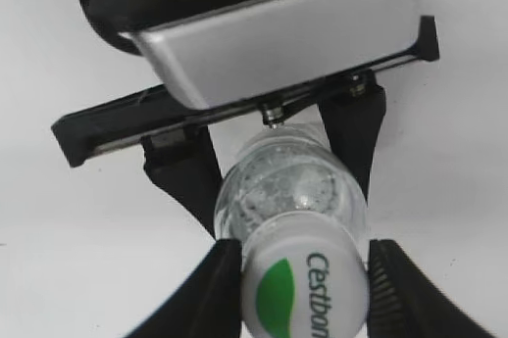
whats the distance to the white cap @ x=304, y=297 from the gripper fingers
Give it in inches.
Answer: 0.5
